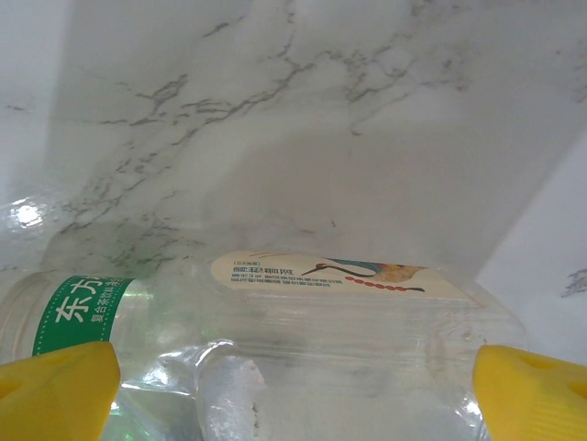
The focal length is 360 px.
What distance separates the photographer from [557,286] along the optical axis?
16.0 centimetres

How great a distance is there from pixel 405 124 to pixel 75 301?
12.8cm

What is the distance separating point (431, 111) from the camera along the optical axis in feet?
0.433

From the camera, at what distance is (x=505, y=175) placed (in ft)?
0.466

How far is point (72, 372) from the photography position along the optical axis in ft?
0.251

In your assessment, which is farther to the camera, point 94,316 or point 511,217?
point 511,217

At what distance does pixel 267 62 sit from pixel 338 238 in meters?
0.069

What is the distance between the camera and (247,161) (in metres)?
0.130

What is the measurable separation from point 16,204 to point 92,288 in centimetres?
4.2

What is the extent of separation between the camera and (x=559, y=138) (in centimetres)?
14.0

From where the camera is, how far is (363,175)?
0.446ft

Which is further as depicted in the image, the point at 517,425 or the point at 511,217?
the point at 511,217

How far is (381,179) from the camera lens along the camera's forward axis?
137 mm

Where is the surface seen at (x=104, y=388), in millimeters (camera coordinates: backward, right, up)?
(-88, -47, -41)

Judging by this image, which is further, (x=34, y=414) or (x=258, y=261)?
(x=258, y=261)

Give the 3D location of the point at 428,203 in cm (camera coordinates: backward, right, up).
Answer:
(-14.2, 5.3, 0.8)

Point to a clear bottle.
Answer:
(339, 317)
